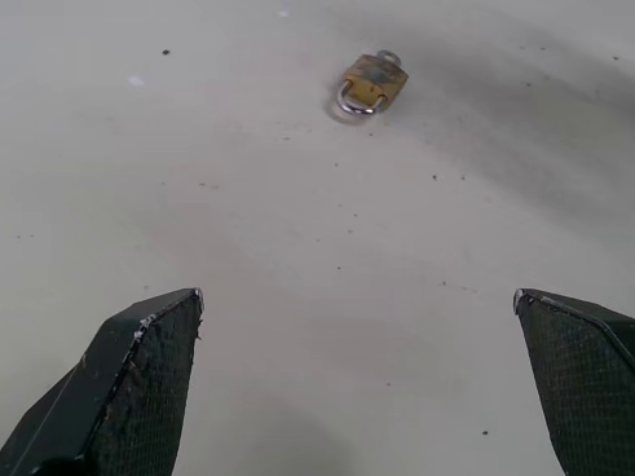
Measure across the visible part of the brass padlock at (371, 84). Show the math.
Actual span ≈ 2.4 cm
Edges: (352, 65), (390, 104)
Span in the image = √((390 − 352)² + (104 − 65)²) = 54 px
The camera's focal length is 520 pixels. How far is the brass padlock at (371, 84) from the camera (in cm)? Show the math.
Depth = focal length × actual span ÷ span in the image = 520 × 2.4 ÷ 54 = 23.1 cm
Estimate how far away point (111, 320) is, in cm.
7.6
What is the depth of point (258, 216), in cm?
16.4
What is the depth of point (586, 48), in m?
0.30
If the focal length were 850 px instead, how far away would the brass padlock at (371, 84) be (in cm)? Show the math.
Depth = focal length × actual span ÷ span in the image = 850 × 2.4 ÷ 54 = 37.8 cm
